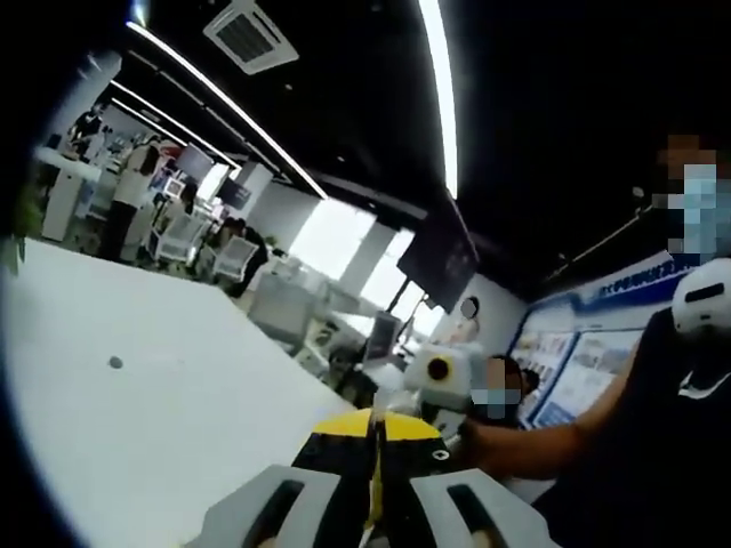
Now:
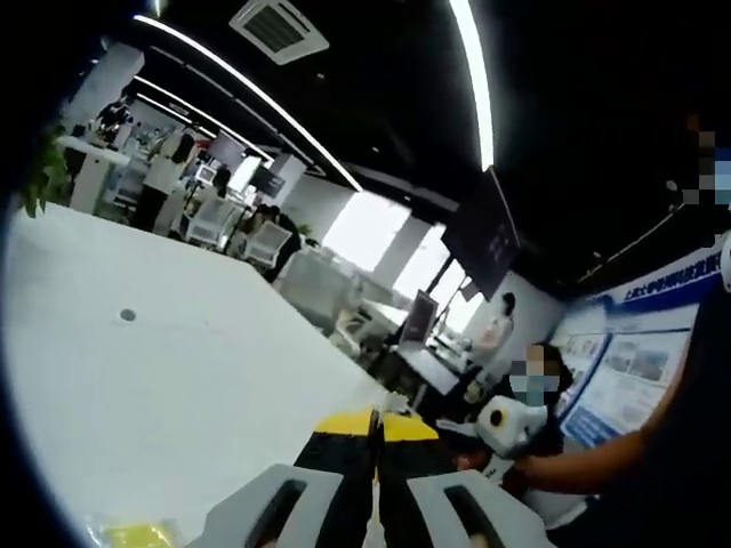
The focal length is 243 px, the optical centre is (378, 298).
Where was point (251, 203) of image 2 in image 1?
[219, 216]
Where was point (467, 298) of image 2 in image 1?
[431, 307]
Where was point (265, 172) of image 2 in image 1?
[232, 184]
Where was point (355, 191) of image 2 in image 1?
[321, 198]
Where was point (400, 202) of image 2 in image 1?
[365, 209]
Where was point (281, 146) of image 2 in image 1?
[248, 154]
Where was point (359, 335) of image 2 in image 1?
[328, 346]
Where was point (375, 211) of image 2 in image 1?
[340, 218]
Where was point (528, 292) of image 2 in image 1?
[493, 293]
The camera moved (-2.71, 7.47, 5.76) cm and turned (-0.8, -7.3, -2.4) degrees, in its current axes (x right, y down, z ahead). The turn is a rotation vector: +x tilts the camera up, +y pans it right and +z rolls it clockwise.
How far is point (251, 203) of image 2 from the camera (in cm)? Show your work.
In image 1: (219, 216)
Lens distortion: too large to triangulate
Depth ≈ 300.4 cm
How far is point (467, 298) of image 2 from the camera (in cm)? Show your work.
In image 1: (431, 307)
Lens distortion: small
With the camera's turn undone = (431, 307) rotated by (0.8, 7.3, 2.4) degrees = (464, 307)
Parallax in y = 307 - 298 = 9 px, too small to triangulate
Depth ≈ 177.7 cm
